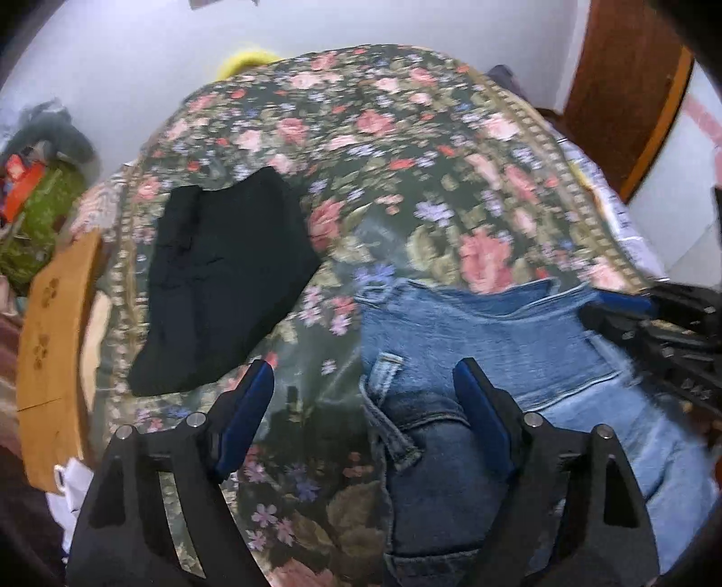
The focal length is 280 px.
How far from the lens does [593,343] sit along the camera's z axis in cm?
11.7

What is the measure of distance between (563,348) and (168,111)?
144.3cm

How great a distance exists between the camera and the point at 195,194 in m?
0.296

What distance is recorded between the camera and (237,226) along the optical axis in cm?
28.8

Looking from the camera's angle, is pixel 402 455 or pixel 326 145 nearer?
pixel 402 455

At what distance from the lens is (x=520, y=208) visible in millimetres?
256

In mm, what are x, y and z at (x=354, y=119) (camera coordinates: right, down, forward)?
(-13, -245, 343)

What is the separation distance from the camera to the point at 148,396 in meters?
0.204

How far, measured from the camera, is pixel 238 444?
0.229 feet

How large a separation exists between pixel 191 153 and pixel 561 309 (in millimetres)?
505

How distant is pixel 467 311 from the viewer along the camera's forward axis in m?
0.134

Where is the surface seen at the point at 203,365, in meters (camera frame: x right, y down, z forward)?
(-0.148, 0.069, 0.220)

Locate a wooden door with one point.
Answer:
(627, 90)

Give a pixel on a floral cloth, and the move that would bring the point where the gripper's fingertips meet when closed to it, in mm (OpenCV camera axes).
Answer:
[384,149], offset (21, -172, 113)

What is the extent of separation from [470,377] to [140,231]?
417 millimetres

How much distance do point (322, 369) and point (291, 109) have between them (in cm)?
42.5

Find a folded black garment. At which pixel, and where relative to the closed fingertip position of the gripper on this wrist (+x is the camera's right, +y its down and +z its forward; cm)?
(226,280), offset (-13.7, -4.6, 12.5)

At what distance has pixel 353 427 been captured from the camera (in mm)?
134

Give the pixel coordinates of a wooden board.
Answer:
[54,343]

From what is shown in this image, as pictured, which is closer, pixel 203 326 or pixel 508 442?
pixel 508 442

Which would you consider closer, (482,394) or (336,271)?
(482,394)
